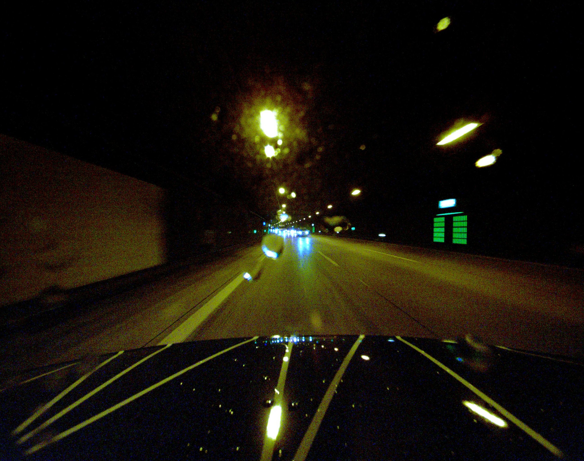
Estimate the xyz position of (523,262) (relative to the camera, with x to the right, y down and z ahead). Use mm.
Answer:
(9259, 1187, 8246)

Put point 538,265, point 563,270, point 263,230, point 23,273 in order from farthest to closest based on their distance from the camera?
point 263,230
point 538,265
point 563,270
point 23,273

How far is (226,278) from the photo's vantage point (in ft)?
24.5

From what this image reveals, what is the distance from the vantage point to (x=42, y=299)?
4476 millimetres

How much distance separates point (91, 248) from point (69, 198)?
4.52ft

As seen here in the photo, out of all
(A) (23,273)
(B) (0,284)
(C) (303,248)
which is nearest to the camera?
(B) (0,284)

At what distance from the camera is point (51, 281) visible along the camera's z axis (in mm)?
4652

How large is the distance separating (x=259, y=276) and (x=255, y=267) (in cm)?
188

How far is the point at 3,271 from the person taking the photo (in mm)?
3892

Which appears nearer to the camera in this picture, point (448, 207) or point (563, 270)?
point (563, 270)

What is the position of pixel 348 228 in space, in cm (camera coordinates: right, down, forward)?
(993, -71, 3658)

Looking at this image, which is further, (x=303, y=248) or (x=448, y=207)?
(x=303, y=248)

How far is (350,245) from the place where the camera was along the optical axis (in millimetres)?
18414

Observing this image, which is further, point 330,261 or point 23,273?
point 330,261

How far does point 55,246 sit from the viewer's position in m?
4.74

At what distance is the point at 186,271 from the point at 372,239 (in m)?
20.6

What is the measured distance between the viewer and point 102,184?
5880 millimetres

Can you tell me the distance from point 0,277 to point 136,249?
336cm

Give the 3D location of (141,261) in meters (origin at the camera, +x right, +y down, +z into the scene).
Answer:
(-5.50, 1.02, 7.45)

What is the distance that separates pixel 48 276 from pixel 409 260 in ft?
39.6

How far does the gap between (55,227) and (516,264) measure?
1455 centimetres

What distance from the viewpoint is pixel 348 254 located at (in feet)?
40.8

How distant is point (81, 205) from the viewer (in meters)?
5.31
